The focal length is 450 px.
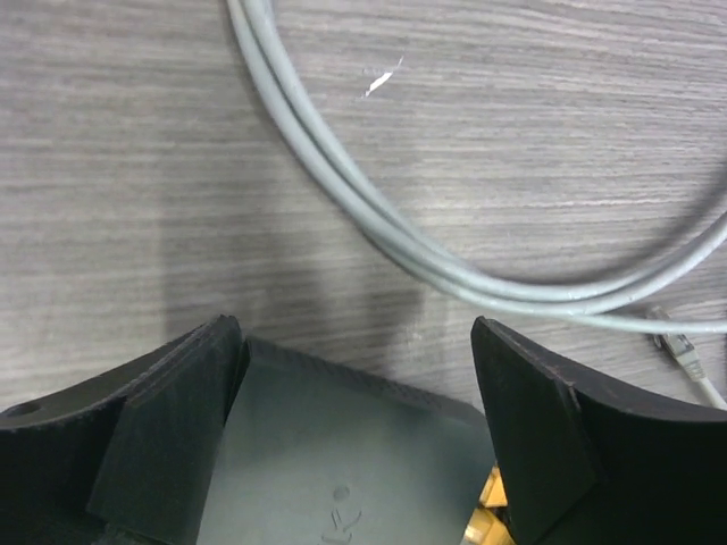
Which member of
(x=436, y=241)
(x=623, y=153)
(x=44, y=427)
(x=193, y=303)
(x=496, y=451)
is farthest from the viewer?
(x=623, y=153)

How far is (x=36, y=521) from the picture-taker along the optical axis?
0.062 meters

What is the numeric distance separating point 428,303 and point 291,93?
90 mm

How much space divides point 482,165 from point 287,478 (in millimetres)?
131

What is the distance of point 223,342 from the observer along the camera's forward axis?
135 mm

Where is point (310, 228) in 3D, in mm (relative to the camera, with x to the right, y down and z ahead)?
(-19, -16, 155)

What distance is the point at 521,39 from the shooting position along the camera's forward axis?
0.552ft

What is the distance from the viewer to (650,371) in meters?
0.216

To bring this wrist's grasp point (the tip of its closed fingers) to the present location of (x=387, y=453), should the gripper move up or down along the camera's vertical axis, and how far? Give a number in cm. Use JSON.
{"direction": "down", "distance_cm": 4.2}

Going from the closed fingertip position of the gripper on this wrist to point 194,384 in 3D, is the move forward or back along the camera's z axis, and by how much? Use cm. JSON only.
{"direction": "back", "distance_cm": 3.6}

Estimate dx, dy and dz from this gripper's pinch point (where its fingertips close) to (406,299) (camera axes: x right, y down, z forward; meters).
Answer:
(0.019, -0.009, 0.021)

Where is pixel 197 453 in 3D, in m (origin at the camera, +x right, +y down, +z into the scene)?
(-0.043, 0.046, 0.114)

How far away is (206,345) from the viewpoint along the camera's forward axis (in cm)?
12.2

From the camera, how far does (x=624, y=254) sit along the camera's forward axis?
0.199m

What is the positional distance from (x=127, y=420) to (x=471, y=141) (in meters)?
0.144

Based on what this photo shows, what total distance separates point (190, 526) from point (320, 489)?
0.153 feet

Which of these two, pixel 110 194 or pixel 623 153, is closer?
pixel 110 194

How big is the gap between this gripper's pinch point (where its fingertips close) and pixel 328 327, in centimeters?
1.6

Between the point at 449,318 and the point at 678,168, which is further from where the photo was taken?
the point at 678,168

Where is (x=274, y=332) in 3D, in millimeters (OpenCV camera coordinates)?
(-32, 20, 157)

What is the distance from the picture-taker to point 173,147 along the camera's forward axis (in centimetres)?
13.8

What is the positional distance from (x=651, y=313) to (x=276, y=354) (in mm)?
176

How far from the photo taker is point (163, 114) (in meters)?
0.136

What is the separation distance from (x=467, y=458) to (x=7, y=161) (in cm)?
17.4

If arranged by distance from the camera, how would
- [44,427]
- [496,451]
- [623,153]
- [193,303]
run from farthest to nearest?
[623,153] → [193,303] → [496,451] → [44,427]

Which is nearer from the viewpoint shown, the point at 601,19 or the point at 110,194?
the point at 110,194

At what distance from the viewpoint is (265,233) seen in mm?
151
